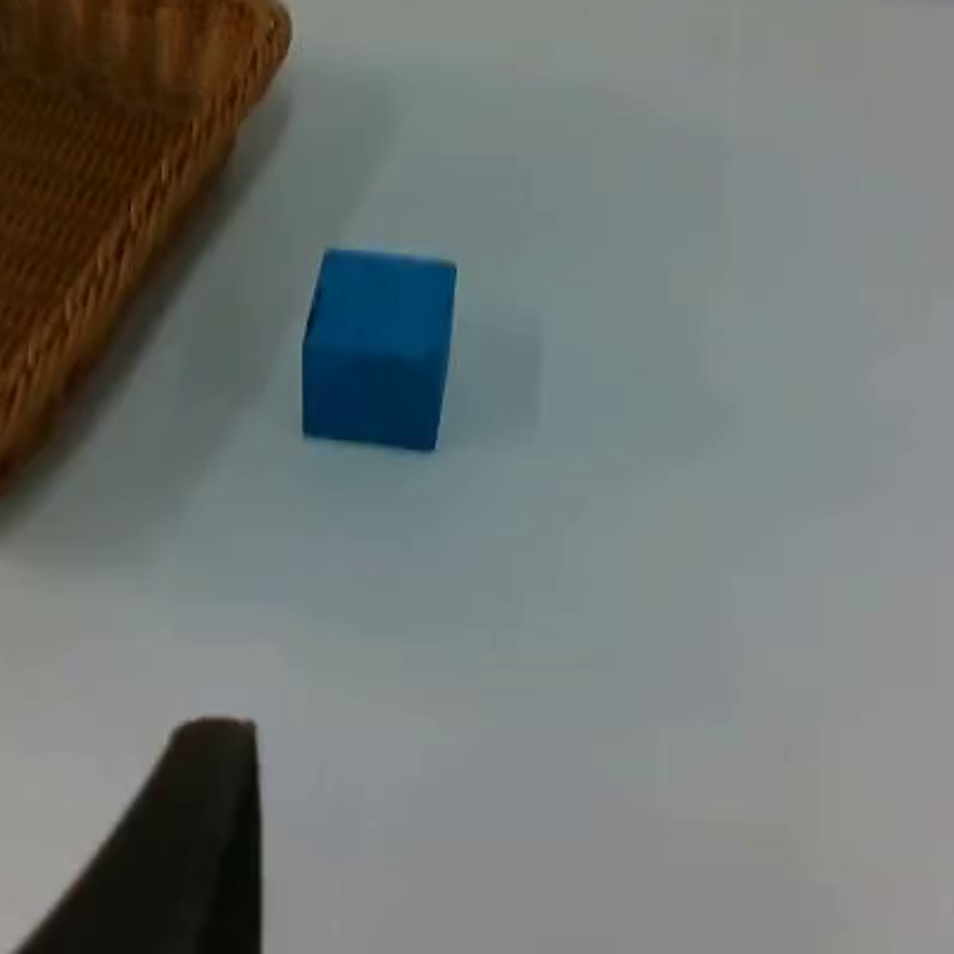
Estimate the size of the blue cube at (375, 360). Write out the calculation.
Actual size: about 6.8 cm
Endpoints: (365, 442), (388, 256)
Size in the image = sqrt((388 - 365)^2 + (442 - 256)^2) = 187 px
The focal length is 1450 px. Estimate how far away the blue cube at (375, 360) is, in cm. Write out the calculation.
Depth = focal length * actual size / size in the image = 1450 * 6.8 / 187 = 52.7 cm
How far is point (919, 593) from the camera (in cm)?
48.6
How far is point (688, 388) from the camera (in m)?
0.548
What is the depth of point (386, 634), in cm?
47.4
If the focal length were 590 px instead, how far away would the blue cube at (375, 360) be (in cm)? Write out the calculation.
Depth = focal length * actual size / size in the image = 590 * 6.8 / 187 = 21.5 cm
